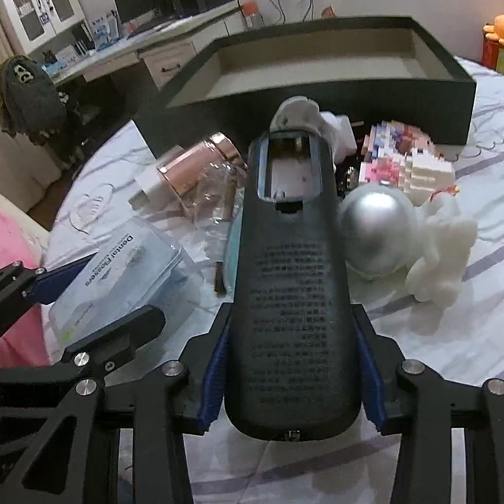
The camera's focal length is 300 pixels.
Which horizontal direction in the frame leads the dark shallow box located at column 372, row 70 to the edge-up black remote?

left

To place the dark shallow box located at column 372, row 70 at the edge-up black remote, would a person move it down or up in the picture?

down

If the dark shallow box located at column 372, row 70 stays put, does the edge-up black remote need a nudge closer to the camera or farther from the camera to meet it?

farther

Please say whether the edge-up black remote is too wide for gripper fingers that open to 30 mm.

yep

